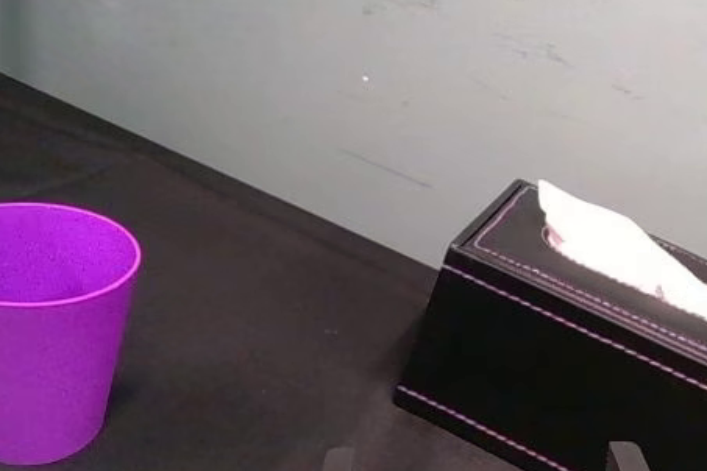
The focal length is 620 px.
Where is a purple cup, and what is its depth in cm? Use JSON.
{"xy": [35, 329], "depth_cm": 18.5}
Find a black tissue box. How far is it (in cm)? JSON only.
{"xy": [625, 361], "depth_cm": 26.0}
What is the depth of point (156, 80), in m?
0.776
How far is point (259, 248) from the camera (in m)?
0.399
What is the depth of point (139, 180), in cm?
42.5
